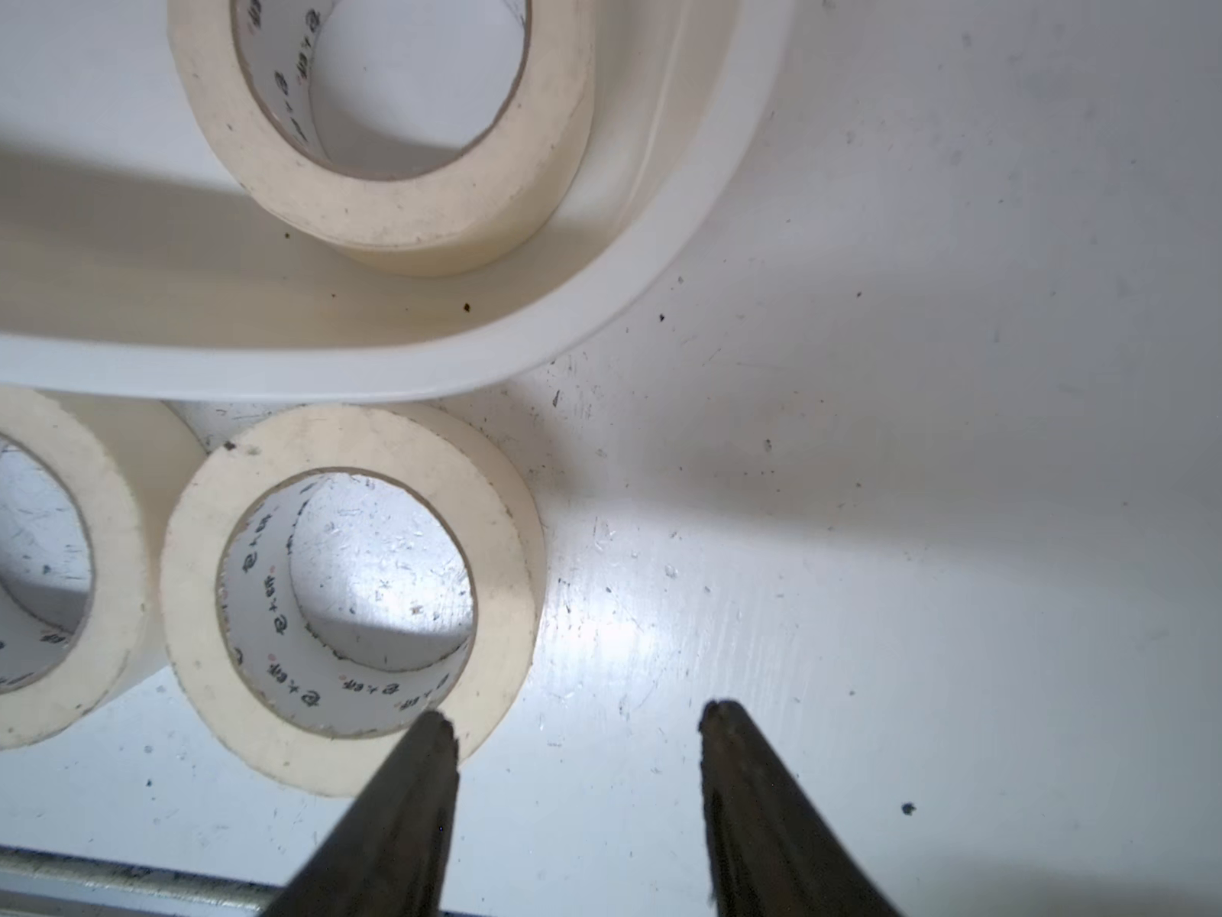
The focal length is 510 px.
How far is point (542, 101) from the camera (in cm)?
14.3
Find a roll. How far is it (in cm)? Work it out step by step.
Position in the image: (311, 711)
Edge pixels: (163, 601), (541, 601)
Span in pixels = 541 − 163 = 378 px
True span ≈ 11.7 cm
Depth = focal length × true span / span in pixels = 510 × 11.7 / 378 = 15.8 cm
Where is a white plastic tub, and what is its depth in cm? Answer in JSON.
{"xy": [51, 246], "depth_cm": 17.9}
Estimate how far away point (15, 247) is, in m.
0.18
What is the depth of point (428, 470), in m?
0.15
